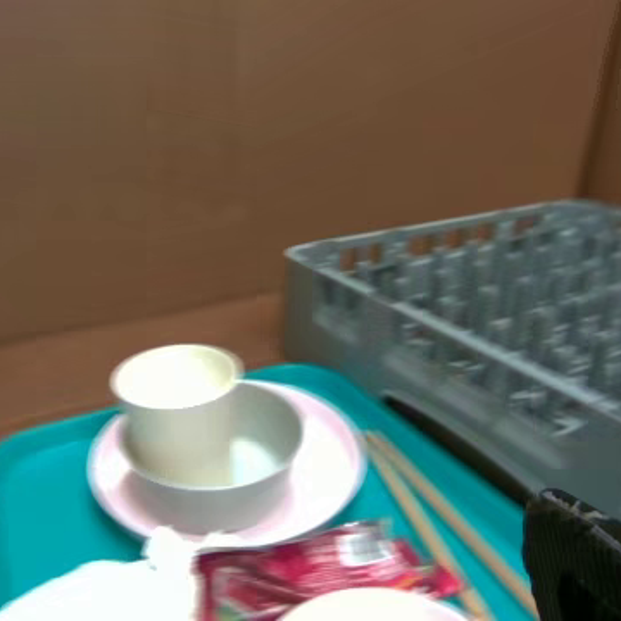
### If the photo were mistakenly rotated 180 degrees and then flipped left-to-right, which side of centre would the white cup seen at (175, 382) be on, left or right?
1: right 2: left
2

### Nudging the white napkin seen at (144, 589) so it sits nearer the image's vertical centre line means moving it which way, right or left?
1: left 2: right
2

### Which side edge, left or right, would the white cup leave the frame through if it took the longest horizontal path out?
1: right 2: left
1

